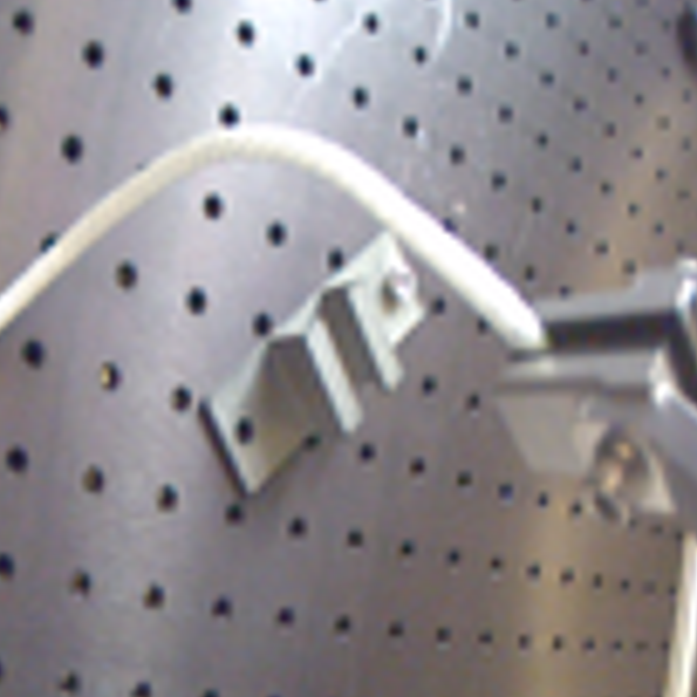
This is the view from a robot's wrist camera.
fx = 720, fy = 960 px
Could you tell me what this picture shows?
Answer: A pale cable arches over a bent metal bracket on a grey perforated metal board, with another metal fitting at the right where the cable ends.
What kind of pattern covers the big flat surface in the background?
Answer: It is covered with regular rows of small dark round holes.
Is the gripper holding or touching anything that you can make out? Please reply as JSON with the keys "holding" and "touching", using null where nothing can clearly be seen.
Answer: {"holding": null, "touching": null}
Compared with point (632, 256), is point (201, 174) closer to the camera? Write 1 for yes and 0 for no.
Answer: 1
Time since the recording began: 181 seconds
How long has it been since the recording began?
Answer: It has been 181 seconds since the recording began.
